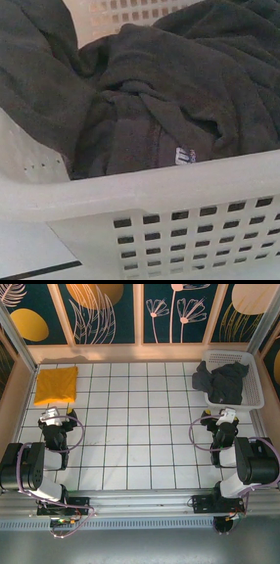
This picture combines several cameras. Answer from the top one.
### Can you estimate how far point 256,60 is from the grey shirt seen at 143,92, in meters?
Looks like 0.092 m.

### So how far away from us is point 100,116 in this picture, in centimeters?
Maybe 21.2 cm.

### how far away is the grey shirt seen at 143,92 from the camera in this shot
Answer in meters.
Roughly 0.236 m from the viewpoint.

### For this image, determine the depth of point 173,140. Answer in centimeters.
About 20.2 cm.

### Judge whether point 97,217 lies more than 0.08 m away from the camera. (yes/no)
Yes

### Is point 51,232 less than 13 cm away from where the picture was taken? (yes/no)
No

